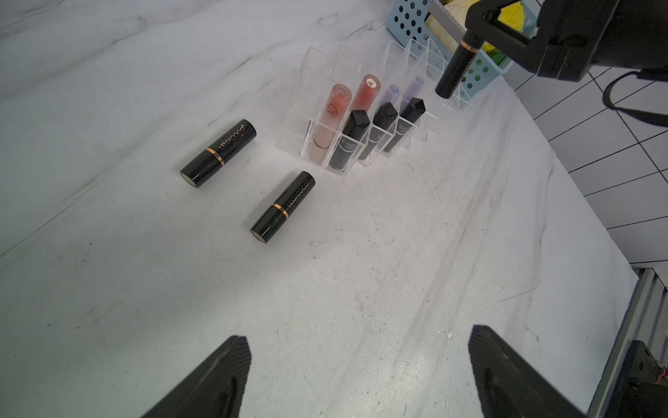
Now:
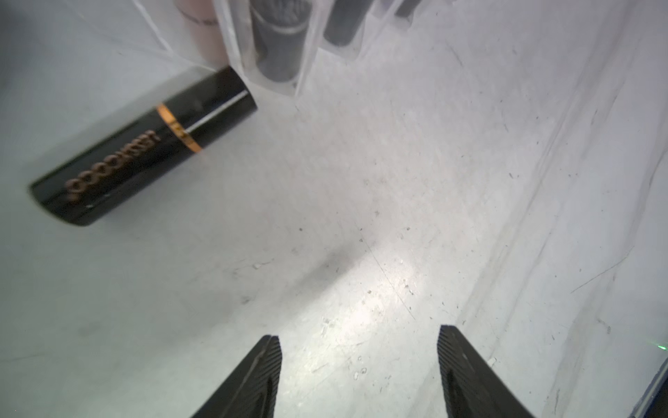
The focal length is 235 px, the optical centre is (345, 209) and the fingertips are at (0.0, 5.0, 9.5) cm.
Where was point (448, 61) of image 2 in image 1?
[408, 169]
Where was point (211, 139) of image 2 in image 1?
[310, 189]
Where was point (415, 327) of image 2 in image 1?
[399, 296]
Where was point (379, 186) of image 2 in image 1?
[377, 217]
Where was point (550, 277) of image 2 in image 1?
[482, 287]
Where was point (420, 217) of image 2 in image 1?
[398, 235]
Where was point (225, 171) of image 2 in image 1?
[312, 200]
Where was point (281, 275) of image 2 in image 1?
[331, 249]
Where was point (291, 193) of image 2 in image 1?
[338, 213]
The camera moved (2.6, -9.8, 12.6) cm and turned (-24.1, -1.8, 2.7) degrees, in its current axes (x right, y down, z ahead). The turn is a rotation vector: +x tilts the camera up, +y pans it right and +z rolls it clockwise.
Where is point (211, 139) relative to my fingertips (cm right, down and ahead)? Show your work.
Match in image 1: (310, 189)
Lens distortion: small
Corrected for the turn = (310, 189) rotated by (24.1, 1.8, -2.7) degrees = (310, 81)
Shift in x = 310 - 211 = 99 px
Pixels from centre = 310 - 345 = -35 px
Depth = (focal length * move right - pixels from centre * move ahead) / shift = (235 * 2.6 - (-35) * 12.6) / 99 = (611 - (-441)) / 99 = 1052 / 99 = 10.6 cm
Right of the camera: about -6.1 cm
Down from the camera: about -3.0 cm
Offset = (right, down, depth) - fingertips = (-6.1, -3.0, 10.6) - (0.0, 5.0, 9.5) = (-6.1, -8.0, 1.1) cm
Between the fingers? no
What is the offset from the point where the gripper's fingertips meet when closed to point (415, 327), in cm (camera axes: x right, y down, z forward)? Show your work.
Match in image 1: (399, 296)
Lens distortion: small
Corrected for the turn = (399, 296) rotated by (24.1, 1.8, -2.7) degrees = (405, 191)
Shift in y = 191 - 327 = -136 px
Pixels from centre = 191 - 209 = -18 px
Depth = (focal length * move down - pixels from centre * move ahead) / shift = (235 * (-9.8) - (-18) * 12.6) / (-136) = (-2303 - (-226.8)) / (-136) = -2076.2 / (-136) = 15.3 cm
Right of the camera: about 4.5 cm
Down from the camera: about 7.1 cm
Offset = (right, down, depth) - fingertips = (4.5, 7.1, 15.3) - (0.0, 5.0, 9.5) = (4.5, 2.1, 5.8) cm
Between the fingers? no
